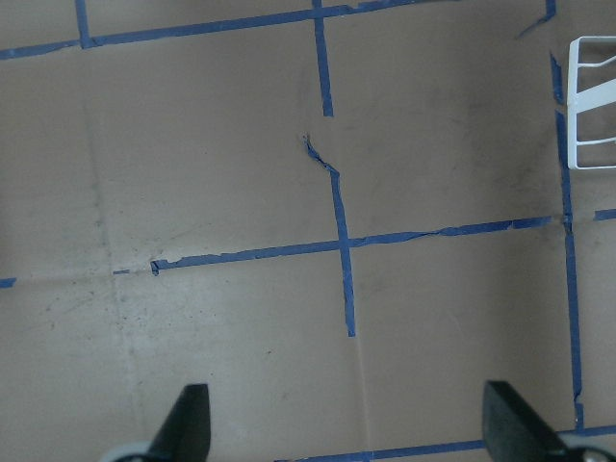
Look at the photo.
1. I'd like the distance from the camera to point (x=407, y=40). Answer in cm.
45.4 centimeters
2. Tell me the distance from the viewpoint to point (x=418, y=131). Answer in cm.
46.2 centimeters
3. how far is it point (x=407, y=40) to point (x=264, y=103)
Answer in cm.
16.0 centimeters
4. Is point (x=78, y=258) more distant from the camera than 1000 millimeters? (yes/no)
no
